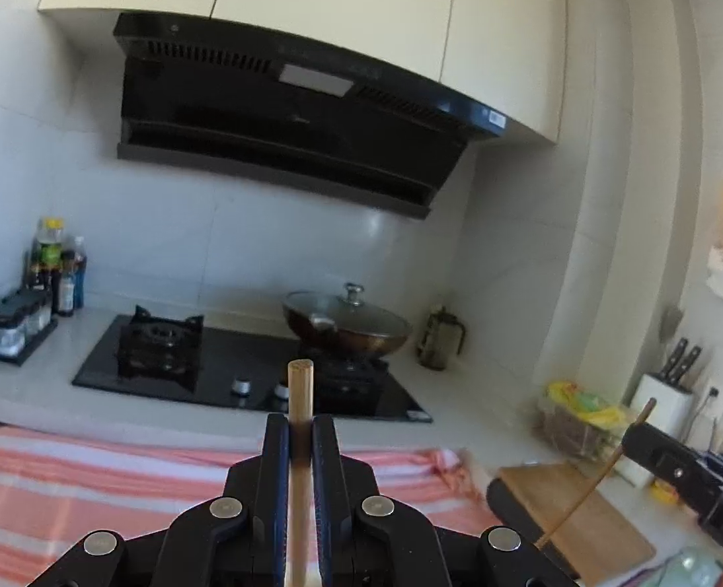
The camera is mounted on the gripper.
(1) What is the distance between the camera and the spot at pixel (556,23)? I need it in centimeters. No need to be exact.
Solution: 88 cm
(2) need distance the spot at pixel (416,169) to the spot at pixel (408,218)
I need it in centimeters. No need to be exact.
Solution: 22 cm
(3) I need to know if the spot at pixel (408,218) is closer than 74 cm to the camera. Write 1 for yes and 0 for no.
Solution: 0
